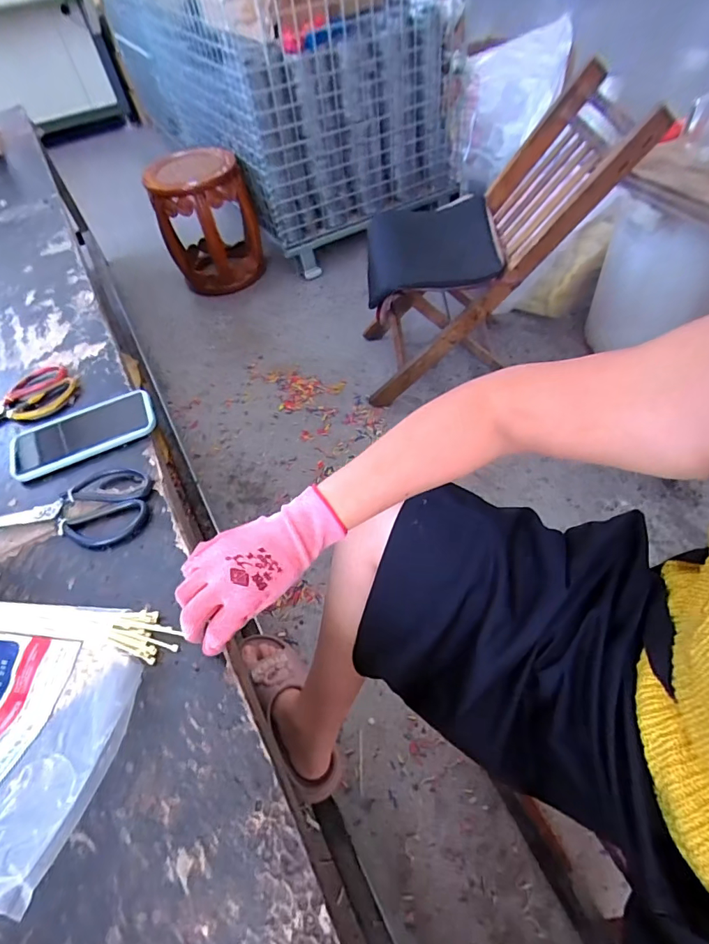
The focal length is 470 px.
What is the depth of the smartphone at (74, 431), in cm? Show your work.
Edges: (10, 462), (153, 408)
Physical size parallel to the image plane ≈ 19.1 cm
Apparent size = sqrt((153 - 10)^2 + (462 - 408)^2) = 153 px
Depth = focal length * physical size / apparent size = 470 * 19.1 / 153 = 58.7 cm
